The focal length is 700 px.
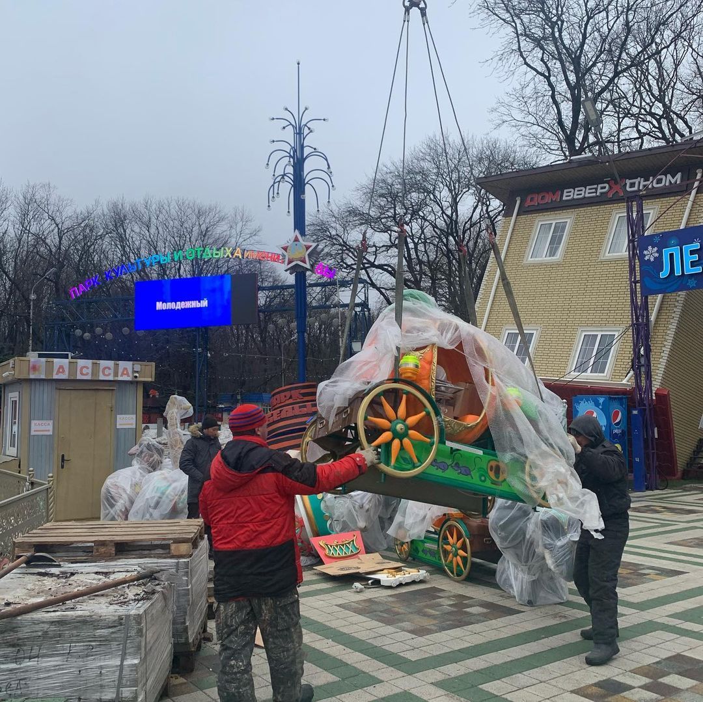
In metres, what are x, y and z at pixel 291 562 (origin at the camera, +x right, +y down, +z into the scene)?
(-0.35, 1.23, 4.06)

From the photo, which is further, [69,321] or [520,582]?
[69,321]

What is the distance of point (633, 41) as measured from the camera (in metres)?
25.1

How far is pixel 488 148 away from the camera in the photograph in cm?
3328

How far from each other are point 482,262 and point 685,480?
17.8 metres

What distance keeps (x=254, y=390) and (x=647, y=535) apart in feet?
101

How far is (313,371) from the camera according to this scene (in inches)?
1532

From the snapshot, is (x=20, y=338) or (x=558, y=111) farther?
(x=20, y=338)

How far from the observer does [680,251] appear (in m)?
15.5

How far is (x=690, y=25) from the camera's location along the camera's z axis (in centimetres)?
2395

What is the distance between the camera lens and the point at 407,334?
569cm

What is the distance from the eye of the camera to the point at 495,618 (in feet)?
20.9

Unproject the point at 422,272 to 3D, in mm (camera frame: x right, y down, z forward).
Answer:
(3373, -3697, 33094)

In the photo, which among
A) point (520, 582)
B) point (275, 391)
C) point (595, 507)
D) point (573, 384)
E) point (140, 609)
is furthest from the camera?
point (573, 384)

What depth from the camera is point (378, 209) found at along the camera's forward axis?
33438mm

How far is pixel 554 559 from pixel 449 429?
6.95 ft

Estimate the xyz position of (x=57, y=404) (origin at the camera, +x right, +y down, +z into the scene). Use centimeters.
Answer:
(-507, 92, 1205)

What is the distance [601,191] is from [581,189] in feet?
1.92

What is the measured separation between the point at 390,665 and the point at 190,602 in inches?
62.1

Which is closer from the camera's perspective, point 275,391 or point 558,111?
point 275,391

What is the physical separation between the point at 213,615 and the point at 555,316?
1552cm

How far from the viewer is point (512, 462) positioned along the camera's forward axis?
5523mm

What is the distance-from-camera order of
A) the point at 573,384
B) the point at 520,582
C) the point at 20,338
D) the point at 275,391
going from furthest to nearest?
the point at 20,338
the point at 573,384
the point at 275,391
the point at 520,582
